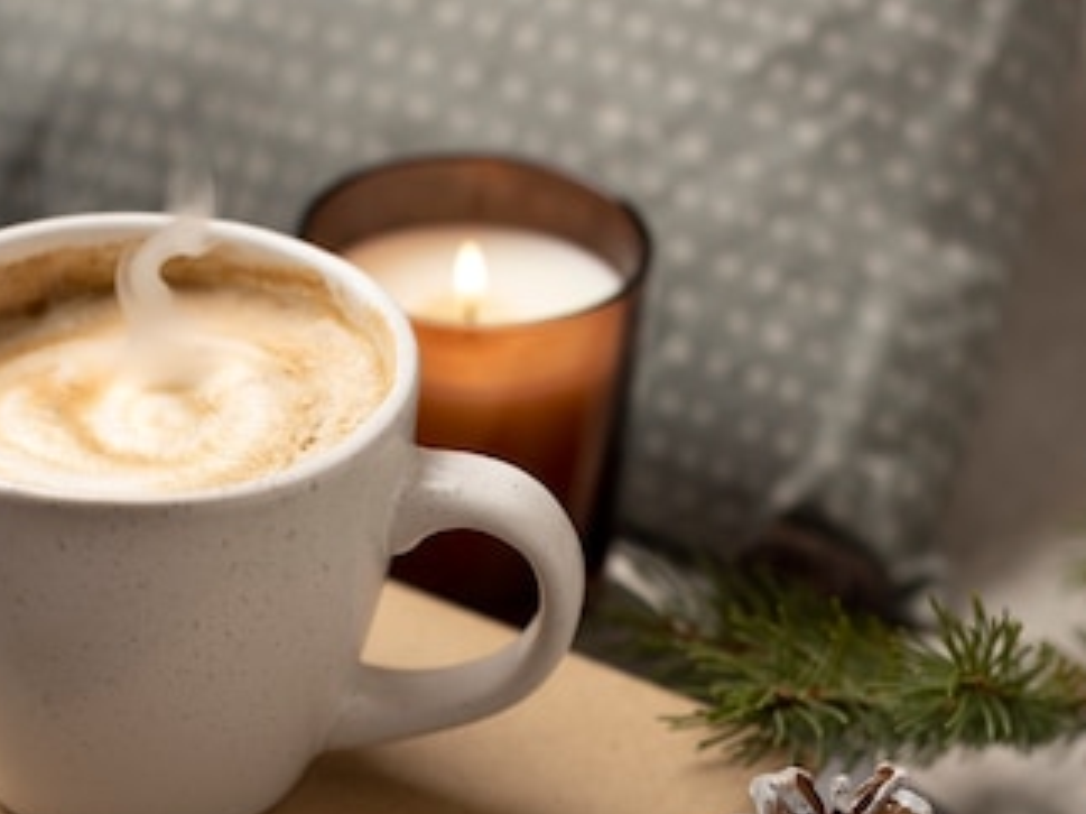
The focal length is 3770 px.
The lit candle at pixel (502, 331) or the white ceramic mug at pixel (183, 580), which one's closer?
the white ceramic mug

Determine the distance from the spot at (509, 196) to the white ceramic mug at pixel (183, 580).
approx. 185 millimeters

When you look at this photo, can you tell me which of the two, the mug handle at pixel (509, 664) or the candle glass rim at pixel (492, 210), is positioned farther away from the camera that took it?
the candle glass rim

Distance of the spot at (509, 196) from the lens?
approx. 769 millimeters

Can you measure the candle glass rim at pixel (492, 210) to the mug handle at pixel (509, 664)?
approx. 143 millimeters

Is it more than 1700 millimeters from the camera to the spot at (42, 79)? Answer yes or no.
no

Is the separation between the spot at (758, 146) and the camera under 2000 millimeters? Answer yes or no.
yes

